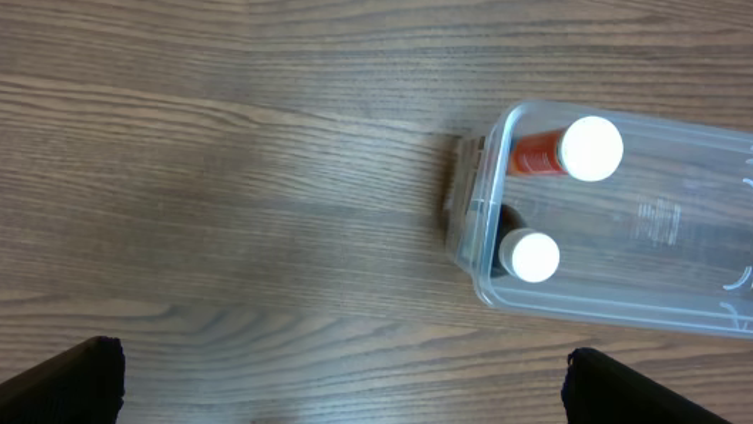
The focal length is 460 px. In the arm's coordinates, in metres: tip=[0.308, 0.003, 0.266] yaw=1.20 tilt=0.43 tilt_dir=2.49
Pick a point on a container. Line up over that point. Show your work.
Container: pixel (673, 234)
Going straight down, the gripper lands at: (298, 226)
Error right in the picture: about 0.332 m
Error up in the picture: about -0.009 m
Picture right, in the arm's axes = (cos(yaw), sin(yaw)) = (cos(1.20), sin(1.20)) = (0.362, 0.932)
Picture up, in the arm's axes = (-sin(yaw), cos(yaw)) = (-0.932, 0.362)
Move = error right * picture right + error up * picture up = 0.332 * (0.362, 0.932) + (-0.009) * (-0.932, 0.362) = (0.129, 0.306) m
New position = tip + move = (0.308, 0.003) + (0.129, 0.306) = (0.437, 0.309) m
Distance to move = sqrt(0.129^2 + 0.306^2) = 0.332 m
Lined up before the move (within 0.02 m)? 0.332 >= 0.02, so no
